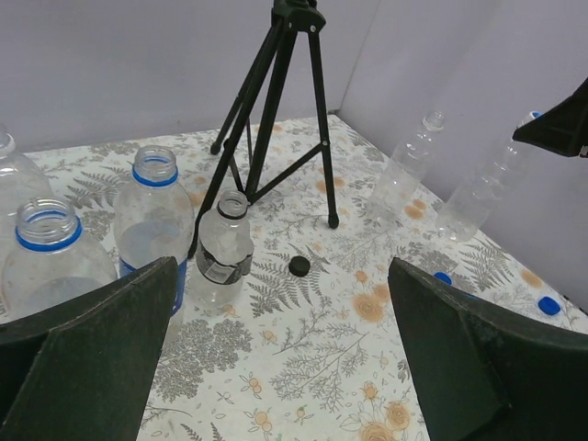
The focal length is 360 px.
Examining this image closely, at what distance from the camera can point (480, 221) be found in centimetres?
55.8

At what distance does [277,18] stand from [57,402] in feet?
1.335

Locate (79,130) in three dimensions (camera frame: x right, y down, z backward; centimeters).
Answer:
(-34.0, -15.2, -58.5)

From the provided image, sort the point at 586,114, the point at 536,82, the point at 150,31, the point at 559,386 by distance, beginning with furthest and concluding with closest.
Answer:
the point at 536,82, the point at 150,31, the point at 586,114, the point at 559,386

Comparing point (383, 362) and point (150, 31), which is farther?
point (150, 31)

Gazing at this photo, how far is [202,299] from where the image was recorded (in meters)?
0.433

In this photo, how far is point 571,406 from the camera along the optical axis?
5.7 cm

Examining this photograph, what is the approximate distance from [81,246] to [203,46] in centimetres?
52.4

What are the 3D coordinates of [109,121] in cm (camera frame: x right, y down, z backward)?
(-30.0, -17.3, -60.7)

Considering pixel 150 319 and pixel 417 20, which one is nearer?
pixel 150 319

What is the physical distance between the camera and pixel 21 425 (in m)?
0.067

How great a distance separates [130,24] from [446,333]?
0.606 meters

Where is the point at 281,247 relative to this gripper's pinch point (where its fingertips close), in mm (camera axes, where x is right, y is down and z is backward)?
(-6, 18, -393)

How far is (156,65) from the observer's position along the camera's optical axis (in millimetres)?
593

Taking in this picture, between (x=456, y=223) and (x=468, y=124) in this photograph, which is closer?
(x=456, y=223)

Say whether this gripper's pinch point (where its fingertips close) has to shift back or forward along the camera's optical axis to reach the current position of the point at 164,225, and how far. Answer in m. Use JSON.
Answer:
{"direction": "forward", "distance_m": 0.118}

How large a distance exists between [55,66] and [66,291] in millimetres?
445

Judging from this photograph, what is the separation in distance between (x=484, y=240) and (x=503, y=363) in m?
0.718

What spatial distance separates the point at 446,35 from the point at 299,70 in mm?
306

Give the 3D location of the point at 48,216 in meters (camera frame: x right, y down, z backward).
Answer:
(-0.128, -0.004, -0.191)

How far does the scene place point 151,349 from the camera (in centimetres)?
12.3

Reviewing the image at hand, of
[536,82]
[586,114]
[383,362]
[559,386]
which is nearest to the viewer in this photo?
[559,386]

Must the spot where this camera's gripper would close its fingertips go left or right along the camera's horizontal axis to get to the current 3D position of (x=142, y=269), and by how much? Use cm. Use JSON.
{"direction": "left", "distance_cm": 4.9}

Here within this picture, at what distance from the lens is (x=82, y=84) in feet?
1.775

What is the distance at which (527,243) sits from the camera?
2.329 ft

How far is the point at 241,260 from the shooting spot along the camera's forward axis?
15.39 inches

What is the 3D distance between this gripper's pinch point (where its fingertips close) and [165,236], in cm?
15.3
